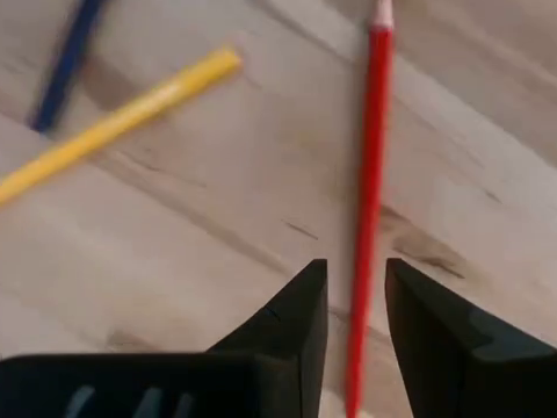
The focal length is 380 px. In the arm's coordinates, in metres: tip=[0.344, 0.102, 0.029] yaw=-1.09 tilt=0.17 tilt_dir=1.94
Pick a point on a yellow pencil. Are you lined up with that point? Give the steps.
Yellow pencil: pixel (99, 129)
Going straight down, the gripper lands at: (368, 227)
Gap right in the image: about -0.101 m
Gap up in the image: about 0.036 m
Image right, in the arm's axes = (cos(yaw), sin(yaw)) = (cos(-1.09), sin(-1.09)) = (0.462, -0.887)
Image up, in the arm's axes = (-sin(yaw), cos(yaw)) = (0.887, 0.462)
Move = gap right * image right + gap up * image up = -0.101 * (0.462, -0.887) + 0.036 * (0.887, 0.462) = (-0.015, 0.106) m
Target = tip + move = (0.344, 0.102) + (-0.015, 0.106) = (0.329, 0.208) m
Distance to move = sqrt((-0.015)^2 + 0.106^2) = 0.107 m
Lined up (within 0.02 m)? 0.107 >= 0.02, so no
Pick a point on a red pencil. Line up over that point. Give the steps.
Red pencil: pixel (370, 164)
Going straight down, the gripper lands at: (368, 227)
Gap right in the image: about 0.000 m
Gap up in the image: about 0.025 m
Image right, in the arm's axes = (cos(yaw), sin(yaw)) = (cos(-1.09), sin(-1.09)) = (0.462, -0.887)
Image up, in the arm's axes = (-sin(yaw), cos(yaw)) = (0.887, 0.462)
Move = gap right * image right + gap up * image up = 0.000 * (0.462, -0.887) + 0.025 * (0.887, 0.462) = (0.022, 0.012) m
Target = tip + move = (0.344, 0.102) + (0.022, 0.012) = (0.366, 0.114) m
Distance to move = sqrt(0.022^2 + 0.012^2) = 0.025 m
Lined up already (within 0.02 m)? 0.025 >= 0.02, so no
